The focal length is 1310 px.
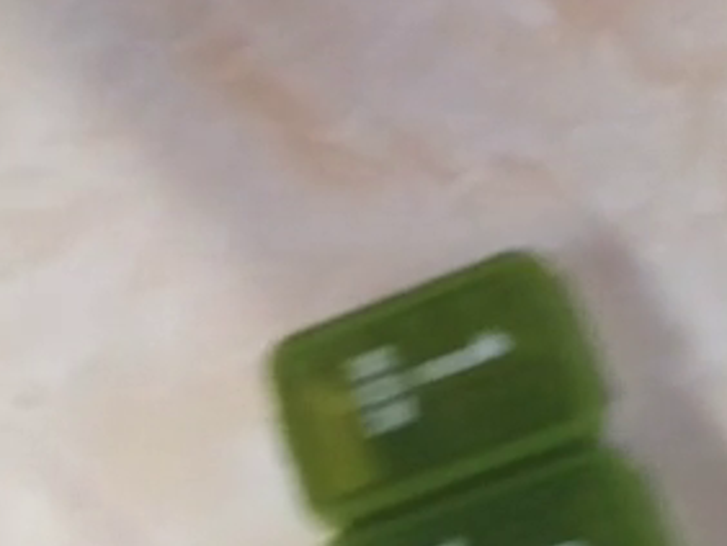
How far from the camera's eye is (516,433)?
0.16m

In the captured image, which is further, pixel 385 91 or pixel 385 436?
pixel 385 91

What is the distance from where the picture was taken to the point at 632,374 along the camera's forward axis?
0.19 m

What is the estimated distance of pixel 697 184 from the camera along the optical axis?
0.20 metres

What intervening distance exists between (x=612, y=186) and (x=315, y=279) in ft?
0.16

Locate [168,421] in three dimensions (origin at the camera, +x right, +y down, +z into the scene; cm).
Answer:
(-3.0, 2.3, 20.1)

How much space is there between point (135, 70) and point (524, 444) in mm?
117

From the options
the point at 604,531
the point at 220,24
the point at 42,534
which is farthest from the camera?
the point at 220,24

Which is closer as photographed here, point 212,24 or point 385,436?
point 385,436

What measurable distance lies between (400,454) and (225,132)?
0.09 m

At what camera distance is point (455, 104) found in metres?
0.22

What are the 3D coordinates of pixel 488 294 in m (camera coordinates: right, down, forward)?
(0.016, 0.003, 0.170)

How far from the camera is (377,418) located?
0.17 m

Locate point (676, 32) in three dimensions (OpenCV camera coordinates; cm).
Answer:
(5.2, -4.0, 21.4)

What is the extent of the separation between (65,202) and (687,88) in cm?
10.7

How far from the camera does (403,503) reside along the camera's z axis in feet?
0.52

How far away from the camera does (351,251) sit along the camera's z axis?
0.21 meters

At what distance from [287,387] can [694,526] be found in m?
0.06

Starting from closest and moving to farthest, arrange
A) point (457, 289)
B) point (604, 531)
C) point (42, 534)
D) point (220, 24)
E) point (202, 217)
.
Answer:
point (604, 531) < point (457, 289) < point (42, 534) < point (202, 217) < point (220, 24)

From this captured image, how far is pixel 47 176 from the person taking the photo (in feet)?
0.76

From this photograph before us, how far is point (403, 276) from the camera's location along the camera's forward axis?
0.20 meters

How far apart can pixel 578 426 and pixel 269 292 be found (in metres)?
0.07

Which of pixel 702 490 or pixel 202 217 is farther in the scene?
pixel 202 217
